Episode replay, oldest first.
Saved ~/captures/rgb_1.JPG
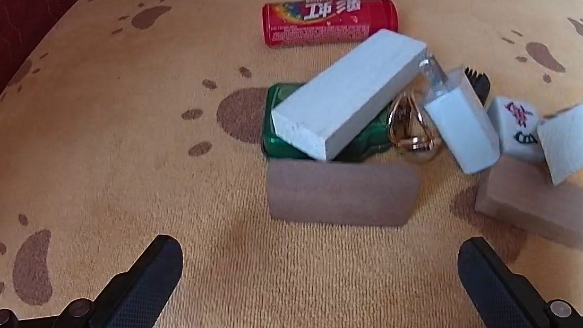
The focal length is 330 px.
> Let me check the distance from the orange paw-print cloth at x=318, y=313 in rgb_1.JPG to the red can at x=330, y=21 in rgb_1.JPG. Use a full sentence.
distance from the orange paw-print cloth at x=318, y=313 in rgb_1.JPG to the red can at x=330, y=21 in rgb_1.JPG is roughly 16.9 cm
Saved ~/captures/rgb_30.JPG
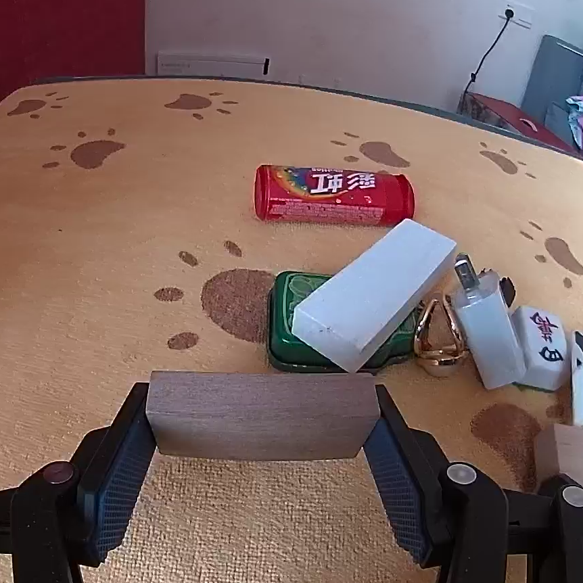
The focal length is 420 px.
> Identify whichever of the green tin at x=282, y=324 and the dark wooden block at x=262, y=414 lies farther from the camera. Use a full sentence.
Between the green tin at x=282, y=324 and the dark wooden block at x=262, y=414, the greater distance from the camera belongs to the green tin.
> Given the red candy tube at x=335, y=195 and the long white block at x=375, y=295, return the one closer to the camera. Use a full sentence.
Of the long white block at x=375, y=295 and the red candy tube at x=335, y=195, the one nearer the lens is the long white block.
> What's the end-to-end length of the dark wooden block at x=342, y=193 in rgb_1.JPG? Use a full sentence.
The longest side of the dark wooden block at x=342, y=193 in rgb_1.JPG is approximately 6.0 cm.
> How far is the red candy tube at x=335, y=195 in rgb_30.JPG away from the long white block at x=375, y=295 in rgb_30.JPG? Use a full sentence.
The direct distance between the red candy tube at x=335, y=195 in rgb_30.JPG and the long white block at x=375, y=295 in rgb_30.JPG works out to 8.4 cm.
